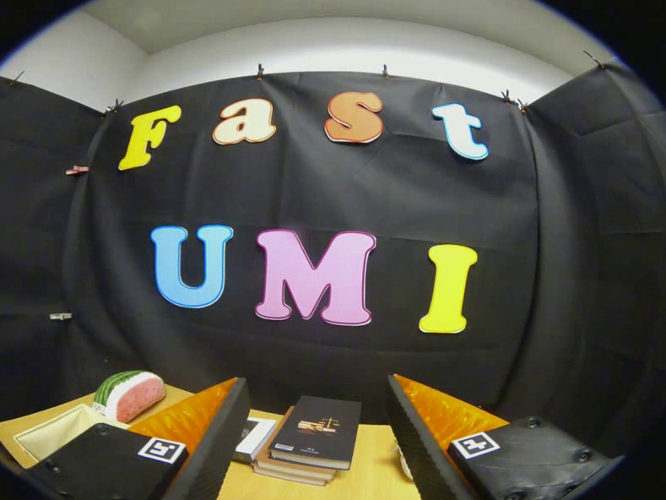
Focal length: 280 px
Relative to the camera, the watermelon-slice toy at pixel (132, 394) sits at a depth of 50.8cm.
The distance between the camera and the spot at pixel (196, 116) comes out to 88.9cm.
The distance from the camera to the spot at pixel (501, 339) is 79.1cm.
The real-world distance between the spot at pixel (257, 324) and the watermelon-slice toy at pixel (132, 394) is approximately 47.7cm.
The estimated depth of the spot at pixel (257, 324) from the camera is 82.2cm.
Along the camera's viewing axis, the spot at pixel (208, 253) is 84.3cm out.
